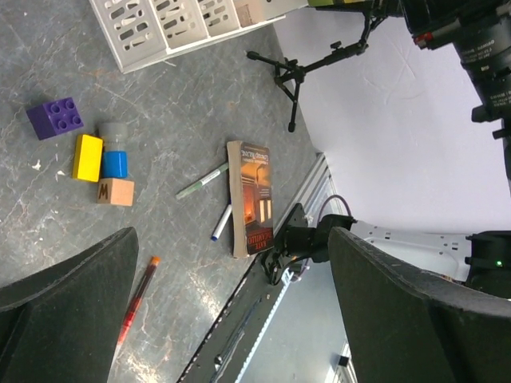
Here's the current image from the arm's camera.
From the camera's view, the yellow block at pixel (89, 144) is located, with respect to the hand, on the left.
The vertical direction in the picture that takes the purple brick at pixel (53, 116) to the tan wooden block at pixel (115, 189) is down.
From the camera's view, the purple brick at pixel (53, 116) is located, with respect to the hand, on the left.
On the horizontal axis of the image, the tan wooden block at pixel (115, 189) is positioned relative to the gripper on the left.
